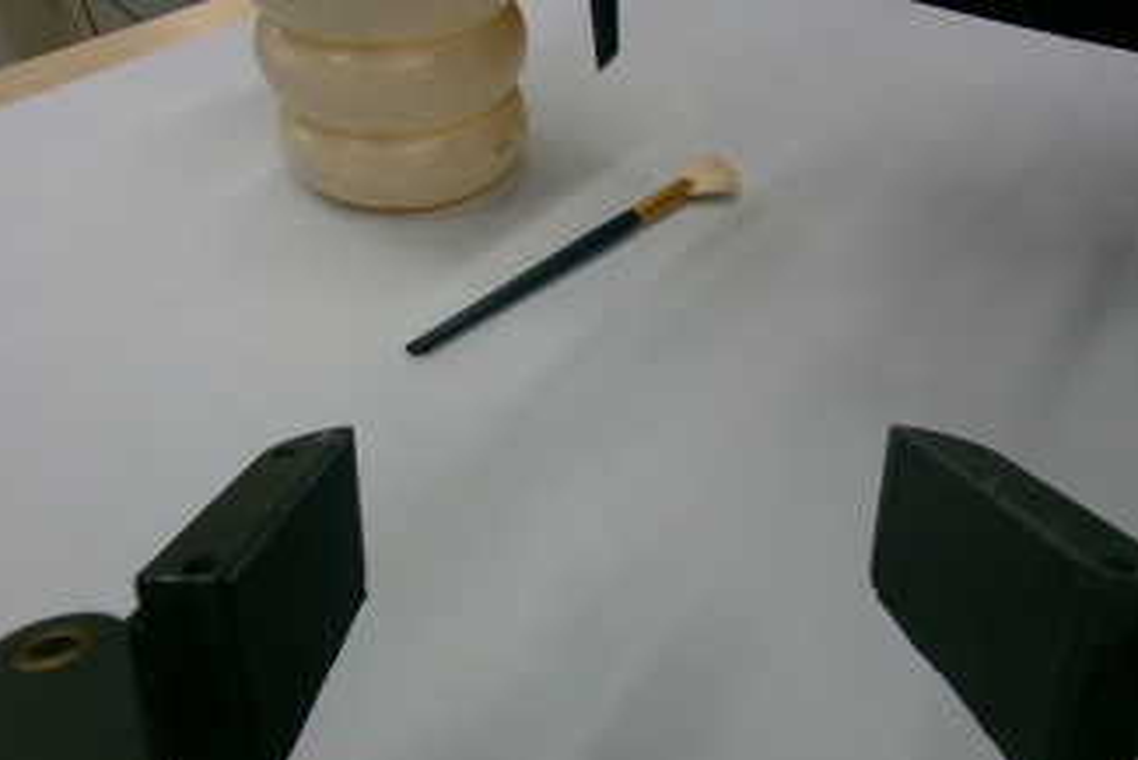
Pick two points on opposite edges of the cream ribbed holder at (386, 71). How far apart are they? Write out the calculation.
True size ≈ 9.1 cm
Opposite edges: (281, 105), (523, 105)
Size in pixels = 523 - 281 = 242 px
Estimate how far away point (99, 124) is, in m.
0.349
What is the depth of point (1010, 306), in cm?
27.8
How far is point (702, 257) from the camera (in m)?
0.290
